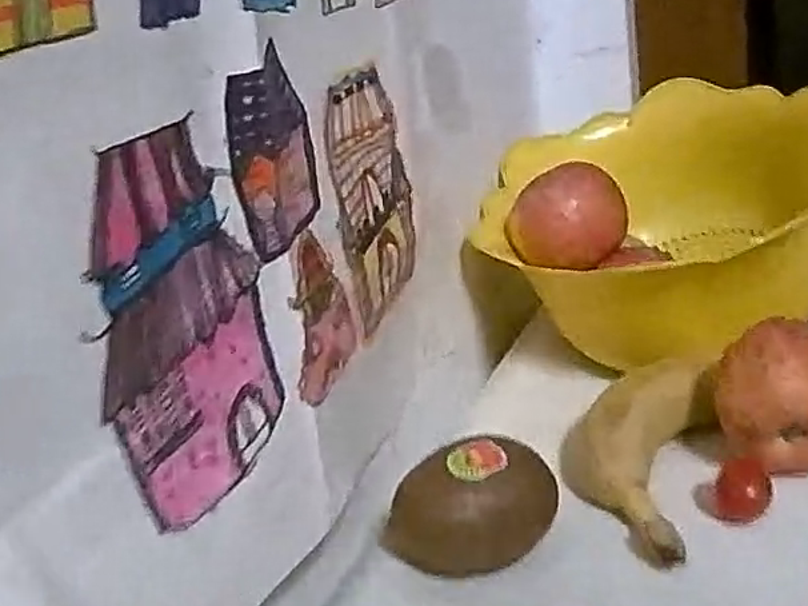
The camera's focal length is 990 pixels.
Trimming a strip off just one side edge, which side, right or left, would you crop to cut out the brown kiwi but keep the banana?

Left

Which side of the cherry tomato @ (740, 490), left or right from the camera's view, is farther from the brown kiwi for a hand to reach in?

Right

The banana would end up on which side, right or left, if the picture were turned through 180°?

Left

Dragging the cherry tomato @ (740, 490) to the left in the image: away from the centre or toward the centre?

Toward the centre

